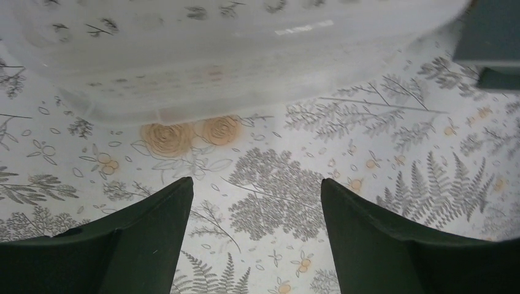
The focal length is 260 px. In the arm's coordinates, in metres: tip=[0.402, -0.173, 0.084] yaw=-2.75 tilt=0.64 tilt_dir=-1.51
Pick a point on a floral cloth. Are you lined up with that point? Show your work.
Floral cloth: pixel (408, 135)
Going straight down, the gripper lands at: (237, 148)
Gap right in the picture ≈ 0.166 m
Gap up in the picture ≈ 0.003 m
Picture right, in the arm's axes = (cos(yaw), sin(yaw)) = (cos(-2.75), sin(-2.75)) = (-0.924, -0.382)
Picture up, in the arm's axes = (-sin(yaw), cos(yaw)) = (0.382, -0.924)
Move = gap right * picture right + gap up * picture up = 0.166 * (-0.924, -0.382) + 0.003 * (0.382, -0.924) = (-0.152, -0.066) m
New position = tip + move = (0.402, -0.173) + (-0.152, -0.066) = (0.250, -0.239) m
Length of the move = sqrt((-0.152)^2 + (-0.066)^2) = 0.166 m
Lined up (within 0.02 m)? 0.166 >= 0.02, so no
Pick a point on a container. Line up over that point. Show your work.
Container: pixel (165, 61)
Going straight down, the gripper lands at: (237, 148)
Gap right in the picture ≈ -0.051 m
Gap up in the picture ≈ 0.069 m
Picture right, in the arm's axes = (cos(yaw), sin(yaw)) = (cos(-2.75), sin(-2.75)) = (-0.924, -0.382)
Picture up, in the arm's axes = (-sin(yaw), cos(yaw)) = (0.382, -0.924)
Move = gap right * picture right + gap up * picture up = -0.051 * (-0.924, -0.382) + 0.069 * (0.382, -0.924) = (0.073, -0.044) m
New position = tip + move = (0.402, -0.173) + (0.073, -0.044) = (0.475, -0.217) m
Length of the move = sqrt(0.073^2 + (-0.044)^2) = 0.085 m
Lined up before the move (within 0.02 m)? 0.085 >= 0.02, so no
